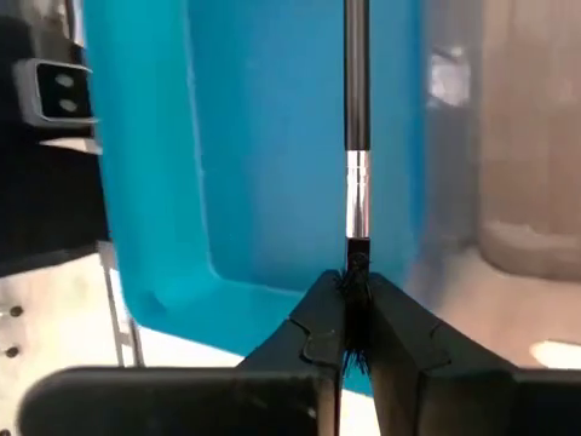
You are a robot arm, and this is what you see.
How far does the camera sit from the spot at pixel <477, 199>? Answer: 18.2 centimeters
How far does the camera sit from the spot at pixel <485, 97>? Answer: 17.2 centimeters
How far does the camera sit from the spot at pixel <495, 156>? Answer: 17.4 centimeters
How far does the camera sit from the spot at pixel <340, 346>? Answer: 6.5 centimeters
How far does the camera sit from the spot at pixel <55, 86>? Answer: 30.3 centimeters
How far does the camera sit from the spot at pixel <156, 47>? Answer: 26.7 centimeters
